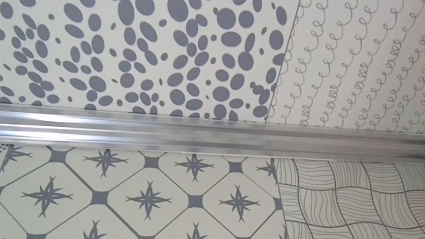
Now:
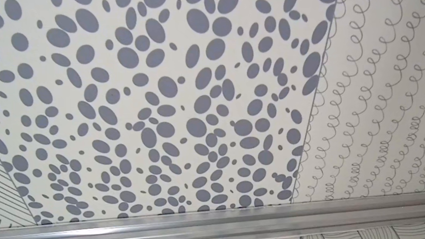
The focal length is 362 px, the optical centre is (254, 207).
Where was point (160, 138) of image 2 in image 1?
[138, 15]
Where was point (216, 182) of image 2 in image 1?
[193, 82]
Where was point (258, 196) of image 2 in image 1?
[234, 109]
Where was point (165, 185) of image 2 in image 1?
[138, 77]
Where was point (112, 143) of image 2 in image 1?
[85, 11]
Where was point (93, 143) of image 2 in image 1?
[65, 7]
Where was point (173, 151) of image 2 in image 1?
[150, 35]
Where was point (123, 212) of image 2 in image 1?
[91, 103]
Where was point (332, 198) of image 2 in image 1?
[307, 124]
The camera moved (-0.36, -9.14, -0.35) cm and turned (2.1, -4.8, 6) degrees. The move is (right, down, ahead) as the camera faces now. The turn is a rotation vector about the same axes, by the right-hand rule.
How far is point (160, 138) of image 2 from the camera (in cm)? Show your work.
Same point in image 1: (138, 15)
Lens distortion: small, but non-square pixels can throw off triangulation
Depth by eye: about 39.8 cm
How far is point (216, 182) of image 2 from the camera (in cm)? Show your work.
Same point in image 1: (193, 82)
Lens distortion: small, but non-square pixels can throw off triangulation
Depth by eye: about 46.1 cm
